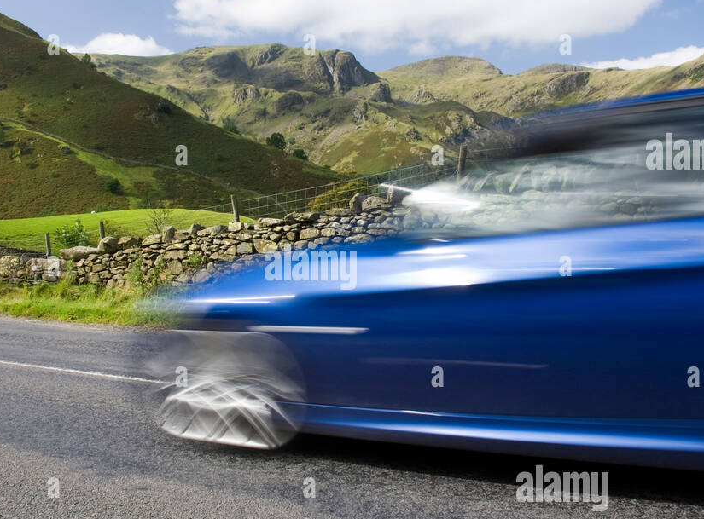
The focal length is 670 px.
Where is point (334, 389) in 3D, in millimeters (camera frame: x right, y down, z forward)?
(-93, 661, 3390)

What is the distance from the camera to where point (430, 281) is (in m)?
3.25

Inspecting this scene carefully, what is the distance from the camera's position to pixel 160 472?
3.45 metres

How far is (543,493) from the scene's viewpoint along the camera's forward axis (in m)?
3.10

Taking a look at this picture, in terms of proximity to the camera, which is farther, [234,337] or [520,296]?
[234,337]

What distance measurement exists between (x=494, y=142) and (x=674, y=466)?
2.09 metres

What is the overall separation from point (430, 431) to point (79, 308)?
32.7ft

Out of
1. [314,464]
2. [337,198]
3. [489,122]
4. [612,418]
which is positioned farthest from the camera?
[337,198]

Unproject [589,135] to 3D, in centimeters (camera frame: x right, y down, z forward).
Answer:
(123, -64, 365)

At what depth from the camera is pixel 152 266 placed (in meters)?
12.9

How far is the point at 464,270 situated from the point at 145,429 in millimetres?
2393

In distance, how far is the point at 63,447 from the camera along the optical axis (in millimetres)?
3907

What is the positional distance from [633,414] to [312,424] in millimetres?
1526

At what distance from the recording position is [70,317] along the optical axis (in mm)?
11311

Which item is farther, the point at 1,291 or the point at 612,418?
the point at 1,291

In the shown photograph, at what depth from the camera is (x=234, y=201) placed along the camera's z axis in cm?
1339

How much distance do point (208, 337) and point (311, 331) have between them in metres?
0.70

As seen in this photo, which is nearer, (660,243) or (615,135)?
(660,243)

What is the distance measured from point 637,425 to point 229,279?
7.63 feet

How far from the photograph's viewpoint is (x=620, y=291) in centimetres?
292

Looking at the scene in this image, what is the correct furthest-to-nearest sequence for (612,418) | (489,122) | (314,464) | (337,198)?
(337,198)
(489,122)
(314,464)
(612,418)

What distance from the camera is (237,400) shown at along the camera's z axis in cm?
374

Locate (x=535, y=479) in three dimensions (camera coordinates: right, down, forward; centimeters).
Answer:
(88, 106, 324)
